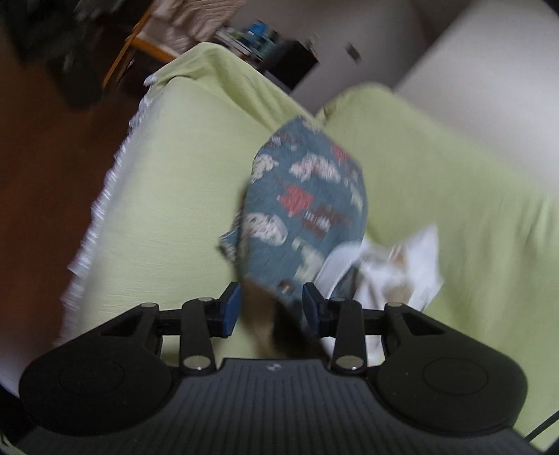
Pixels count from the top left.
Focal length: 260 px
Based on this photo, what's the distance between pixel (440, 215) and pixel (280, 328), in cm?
Somewhere around 50.7 cm.
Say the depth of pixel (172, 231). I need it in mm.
I'd say 210 mm.
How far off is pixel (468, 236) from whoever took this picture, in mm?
Maybe 454 mm.
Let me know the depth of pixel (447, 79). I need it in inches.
Roughly 40.4 in.
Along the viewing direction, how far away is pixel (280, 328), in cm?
Its depth is about 18.5 cm.
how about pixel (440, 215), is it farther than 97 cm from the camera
no
